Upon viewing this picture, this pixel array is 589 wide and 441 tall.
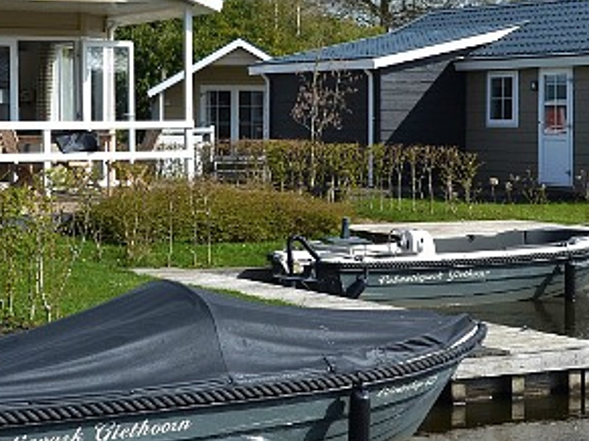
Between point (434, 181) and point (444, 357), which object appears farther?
point (434, 181)

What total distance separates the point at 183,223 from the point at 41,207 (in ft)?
15.9

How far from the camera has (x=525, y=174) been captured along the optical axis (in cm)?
2674

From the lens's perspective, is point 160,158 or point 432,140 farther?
point 432,140

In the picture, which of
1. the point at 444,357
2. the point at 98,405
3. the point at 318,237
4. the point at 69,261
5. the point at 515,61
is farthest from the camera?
the point at 515,61

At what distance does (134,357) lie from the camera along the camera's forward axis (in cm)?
890

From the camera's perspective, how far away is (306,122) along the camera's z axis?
28.6 meters

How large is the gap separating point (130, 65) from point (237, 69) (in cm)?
997

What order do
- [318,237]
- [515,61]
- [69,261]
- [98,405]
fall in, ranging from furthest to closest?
[515,61]
[318,237]
[69,261]
[98,405]

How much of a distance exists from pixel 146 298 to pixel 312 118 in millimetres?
17368

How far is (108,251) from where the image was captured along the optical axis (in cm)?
1758

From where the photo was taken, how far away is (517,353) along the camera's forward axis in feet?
38.8

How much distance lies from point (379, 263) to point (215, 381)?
650 cm

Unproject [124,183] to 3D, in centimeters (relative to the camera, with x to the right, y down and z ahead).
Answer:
(-219, -48, 1883)

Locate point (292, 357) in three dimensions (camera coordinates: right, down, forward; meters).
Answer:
(-0.01, 0.87, 9.37)

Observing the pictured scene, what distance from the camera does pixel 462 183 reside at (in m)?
25.2

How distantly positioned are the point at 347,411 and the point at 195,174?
12734mm

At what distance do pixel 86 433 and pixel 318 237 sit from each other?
418 inches

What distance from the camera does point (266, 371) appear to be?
30.2ft

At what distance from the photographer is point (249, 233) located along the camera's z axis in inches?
745

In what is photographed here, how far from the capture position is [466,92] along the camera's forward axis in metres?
28.1

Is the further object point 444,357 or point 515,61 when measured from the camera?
point 515,61

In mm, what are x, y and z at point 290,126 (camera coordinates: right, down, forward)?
(-82, -1904, 29587)
